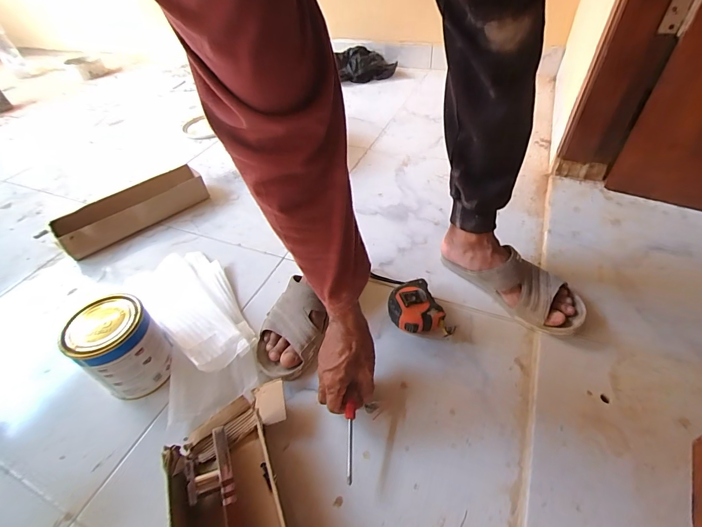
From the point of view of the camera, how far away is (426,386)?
21.12 inches

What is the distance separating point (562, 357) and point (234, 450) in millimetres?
500

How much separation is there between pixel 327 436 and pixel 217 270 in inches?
16.03

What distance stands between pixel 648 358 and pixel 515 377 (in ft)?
0.647

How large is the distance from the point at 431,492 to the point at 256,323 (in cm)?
37.5

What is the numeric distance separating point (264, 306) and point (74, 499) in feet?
1.192

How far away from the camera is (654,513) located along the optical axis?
39.9cm

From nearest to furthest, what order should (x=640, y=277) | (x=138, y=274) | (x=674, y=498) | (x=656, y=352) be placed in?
(x=674, y=498), (x=656, y=352), (x=640, y=277), (x=138, y=274)

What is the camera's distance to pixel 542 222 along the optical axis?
0.779m

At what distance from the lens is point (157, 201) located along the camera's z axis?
2.821 ft

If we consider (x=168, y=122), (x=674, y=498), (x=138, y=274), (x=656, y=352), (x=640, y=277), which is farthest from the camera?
(x=168, y=122)

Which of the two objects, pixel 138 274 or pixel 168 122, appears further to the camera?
pixel 168 122

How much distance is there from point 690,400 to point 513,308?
246 mm

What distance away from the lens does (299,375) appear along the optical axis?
54.8 centimetres

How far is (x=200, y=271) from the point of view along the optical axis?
2.387ft

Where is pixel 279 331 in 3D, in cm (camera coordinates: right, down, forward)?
(-11.8, 11.1, 58.1)

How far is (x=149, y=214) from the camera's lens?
0.847m

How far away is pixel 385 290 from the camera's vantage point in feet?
2.049

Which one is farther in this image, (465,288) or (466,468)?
(465,288)

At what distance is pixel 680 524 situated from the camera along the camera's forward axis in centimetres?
38.9

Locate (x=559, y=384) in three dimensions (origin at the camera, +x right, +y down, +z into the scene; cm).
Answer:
(30.2, 17.5, 51.1)

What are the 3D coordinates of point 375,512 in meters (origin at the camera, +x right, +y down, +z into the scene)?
(0.030, 0.301, 0.427)
